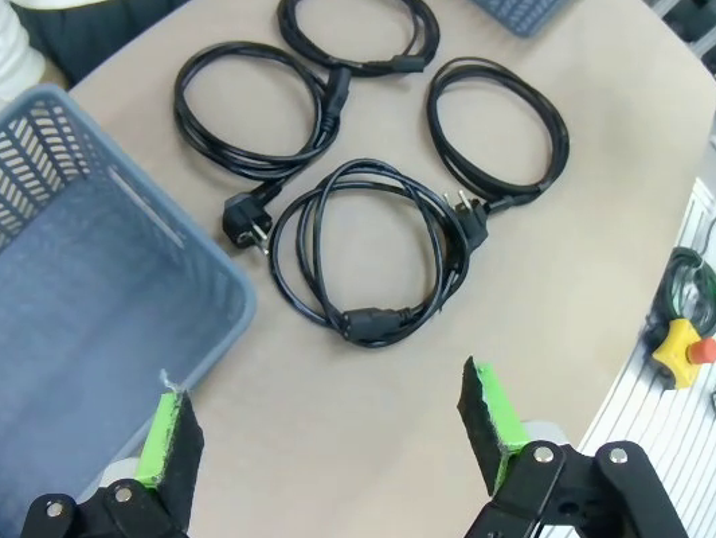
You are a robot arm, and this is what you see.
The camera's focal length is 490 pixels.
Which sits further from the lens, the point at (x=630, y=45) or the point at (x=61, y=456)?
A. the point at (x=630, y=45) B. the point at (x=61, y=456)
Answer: A.
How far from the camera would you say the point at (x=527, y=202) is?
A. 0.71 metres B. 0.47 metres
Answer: B.
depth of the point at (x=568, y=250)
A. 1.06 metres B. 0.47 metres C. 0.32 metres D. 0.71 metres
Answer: B.
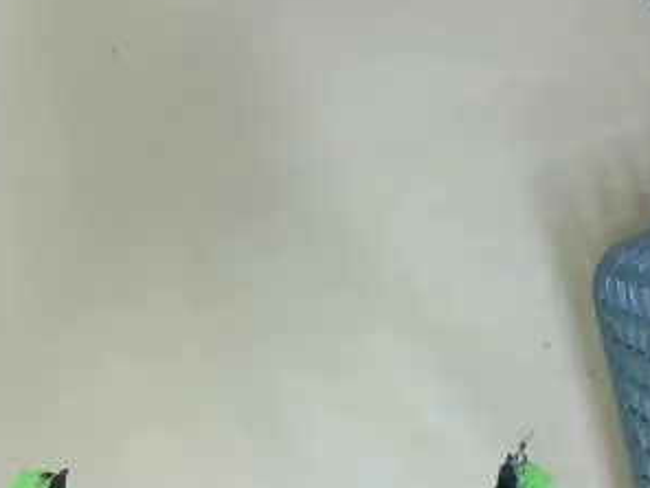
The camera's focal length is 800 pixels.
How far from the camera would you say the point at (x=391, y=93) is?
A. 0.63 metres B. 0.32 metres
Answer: B.
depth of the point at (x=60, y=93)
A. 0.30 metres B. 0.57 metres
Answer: A.
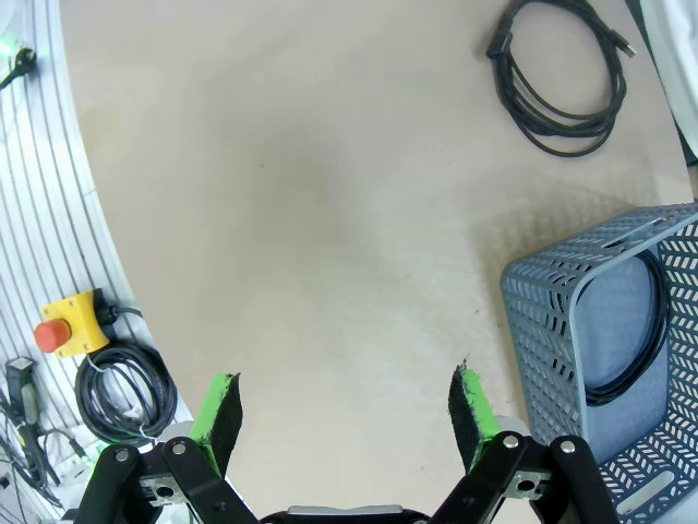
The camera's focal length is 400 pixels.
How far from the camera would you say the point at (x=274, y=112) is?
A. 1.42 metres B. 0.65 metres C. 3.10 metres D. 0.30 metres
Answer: D.
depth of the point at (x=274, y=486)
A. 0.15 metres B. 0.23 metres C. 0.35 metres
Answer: C.
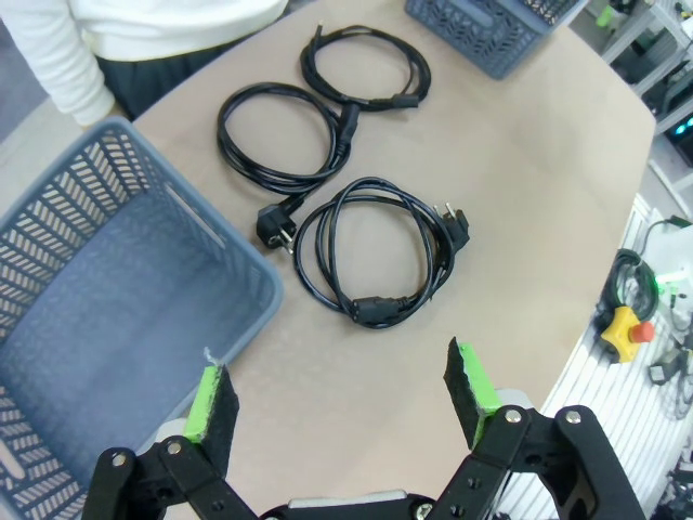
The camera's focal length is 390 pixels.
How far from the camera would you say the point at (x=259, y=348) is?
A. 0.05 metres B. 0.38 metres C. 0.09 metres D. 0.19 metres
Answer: B.
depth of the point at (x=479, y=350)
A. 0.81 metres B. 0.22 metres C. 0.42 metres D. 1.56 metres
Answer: C.
